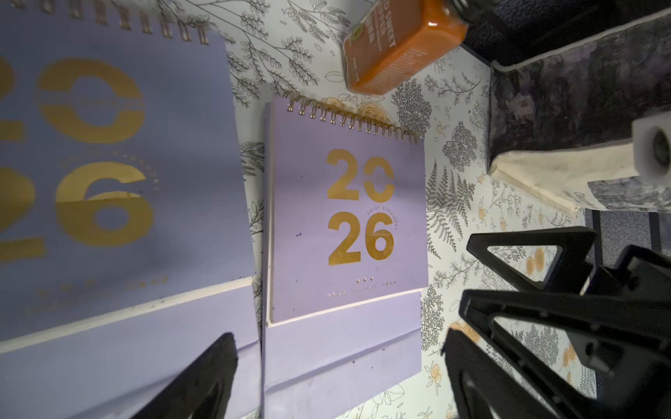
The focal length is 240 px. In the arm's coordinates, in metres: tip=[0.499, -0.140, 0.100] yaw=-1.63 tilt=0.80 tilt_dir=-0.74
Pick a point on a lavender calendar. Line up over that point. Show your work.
Lavender calendar: at (346, 207)
Spot straight below the gripper: (284, 305)
Offset right in the image ≈ 0.046 m
Offset up in the image ≈ 0.061 m
Image right, in the arm's axes = (cos(yaw), sin(yaw)) = (cos(-1.63), sin(-1.63)) = (-0.059, -0.998)
Image up, in the arm's axes = (-sin(yaw), cos(yaw)) = (0.998, -0.059)
Move = offset right · image right + offset up · image up = 0.046 · (-0.059, -0.998) + 0.061 · (0.998, -0.059) = (0.058, -0.050) m
Target = tip + move = (0.499, -0.140) + (0.058, -0.050) = (0.557, -0.190) m
Length of the move = √(0.058² + (-0.050)²) = 0.077 m
Lined up before the move (within 0.02 m)? 0.077 ≥ 0.02, so no
